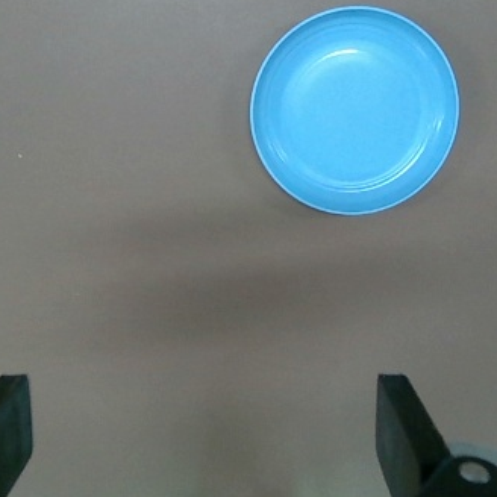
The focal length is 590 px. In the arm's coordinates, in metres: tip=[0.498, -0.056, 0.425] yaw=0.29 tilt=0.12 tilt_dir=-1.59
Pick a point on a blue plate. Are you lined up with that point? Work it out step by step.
Blue plate: at (356, 109)
Going straight down, the gripper lands at: (248, 141)
Offset right in the image ≈ 0.106 m
Offset up in the image ≈ 0.030 m
Image right, in the arm's axes = (cos(yaw), sin(yaw)) = (cos(0.29), sin(0.29)) = (0.958, 0.286)
Image up, in the arm's axes = (-sin(yaw), cos(yaw)) = (-0.286, 0.958)
Move = offset right × image right + offset up × image up = 0.106 × (0.958, 0.286) + 0.030 × (-0.286, 0.958) = (0.093, 0.059) m
New position = tip + move = (0.498, -0.056) + (0.093, 0.059) = (0.591, 0.003) m
Distance to move = √(0.093² + 0.059²) = 0.110 m
Lined up (within 0.02 m)? 0.110 ≥ 0.02, so no
